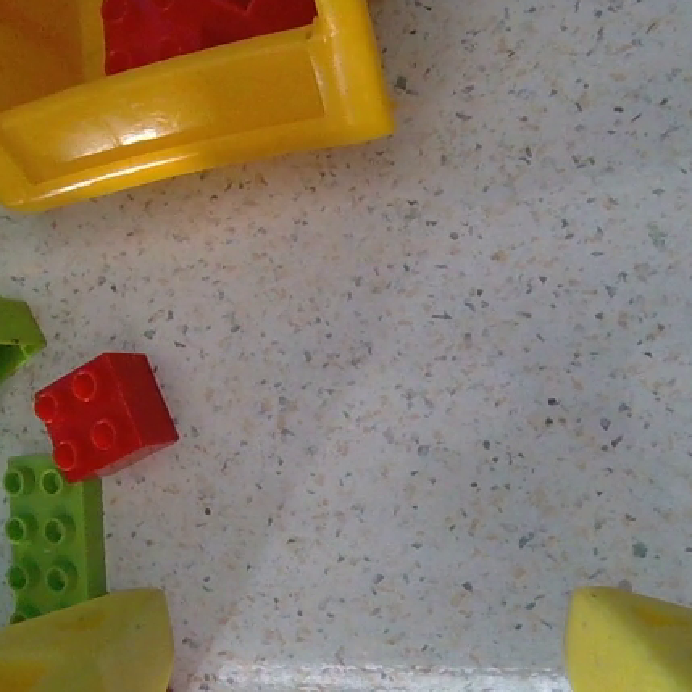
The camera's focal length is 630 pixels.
Question: Which way should the gripper move sideways to get away from the lime green lego seen at (55, 525), left or right?
Answer: right

Question: Hey, is the yellow rectangular plastic bin seen at (2, 68) off to the left of your fingertips? Answer yes or no.
Answer: yes

Question: In the image, should the red lego block seen at (105, 415) move up or down to reach the yellow rectangular plastic bin seen at (2, 68)?
Answer: up

